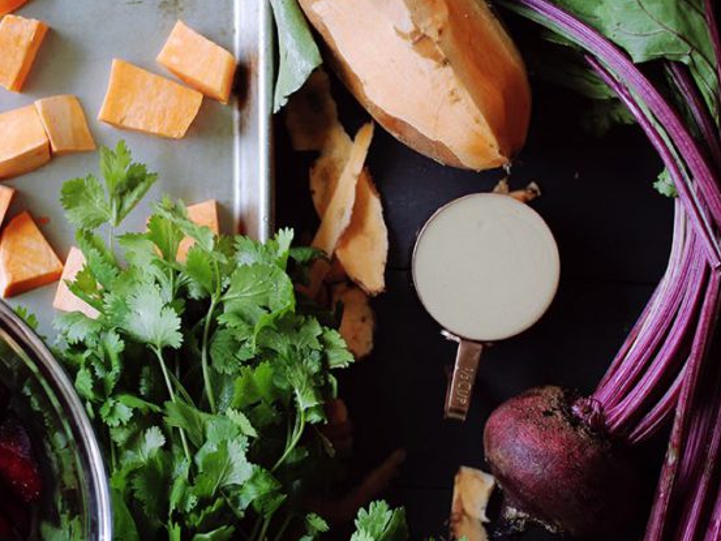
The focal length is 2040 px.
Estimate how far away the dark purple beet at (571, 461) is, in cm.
85.7
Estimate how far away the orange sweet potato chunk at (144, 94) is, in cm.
87.4
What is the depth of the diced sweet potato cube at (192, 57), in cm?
87.8
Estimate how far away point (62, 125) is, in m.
0.873
